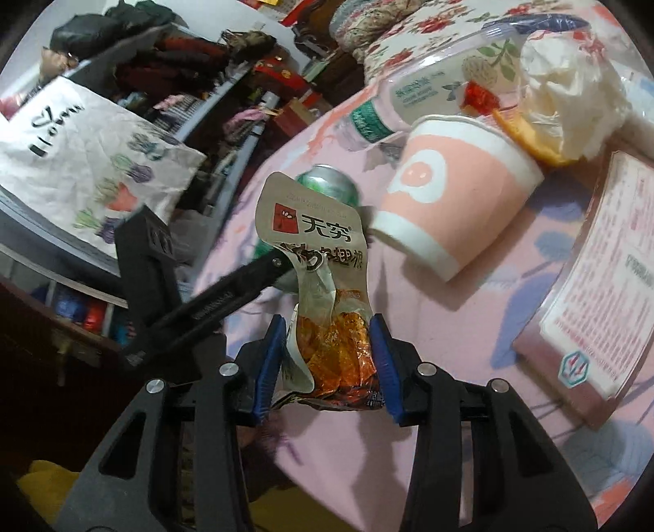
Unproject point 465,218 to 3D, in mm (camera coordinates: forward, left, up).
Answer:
(104, -65, 21)

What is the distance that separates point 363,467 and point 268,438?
0.11m

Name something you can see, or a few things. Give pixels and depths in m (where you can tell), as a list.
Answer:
- pink booklet (605, 287)
- crumpled snack wrapper (315, 233)
- pink paper cup (450, 197): 0.106 m

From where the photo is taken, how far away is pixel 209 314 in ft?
0.42

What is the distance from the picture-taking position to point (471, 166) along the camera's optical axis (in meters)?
0.10

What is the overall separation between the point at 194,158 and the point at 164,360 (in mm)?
1067

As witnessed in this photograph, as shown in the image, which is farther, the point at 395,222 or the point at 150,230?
the point at 150,230

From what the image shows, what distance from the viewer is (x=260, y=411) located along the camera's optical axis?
0.207 ft

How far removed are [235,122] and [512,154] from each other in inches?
65.40

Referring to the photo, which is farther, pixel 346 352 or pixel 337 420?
pixel 337 420

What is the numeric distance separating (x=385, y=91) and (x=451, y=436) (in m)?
0.23

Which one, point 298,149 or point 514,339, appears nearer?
point 514,339

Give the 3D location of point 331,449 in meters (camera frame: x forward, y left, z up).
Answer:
(0.139, -0.003, -0.129)

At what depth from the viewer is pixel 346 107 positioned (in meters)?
0.41

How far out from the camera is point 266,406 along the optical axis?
68mm

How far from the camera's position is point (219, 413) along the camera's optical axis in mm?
54

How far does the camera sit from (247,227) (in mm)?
470

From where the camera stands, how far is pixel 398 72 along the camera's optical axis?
6.20 inches
